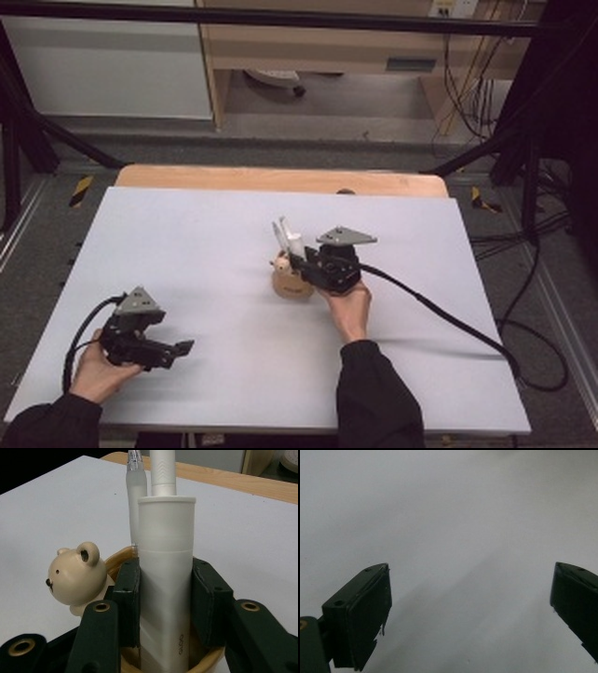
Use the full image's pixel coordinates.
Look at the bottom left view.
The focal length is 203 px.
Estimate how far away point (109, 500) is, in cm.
32.4
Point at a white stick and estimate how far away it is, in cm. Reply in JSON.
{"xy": [163, 471], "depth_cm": 8.5}
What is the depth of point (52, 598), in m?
0.20
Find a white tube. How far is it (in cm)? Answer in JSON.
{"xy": [166, 571], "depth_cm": 8.5}
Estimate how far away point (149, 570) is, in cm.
8.7
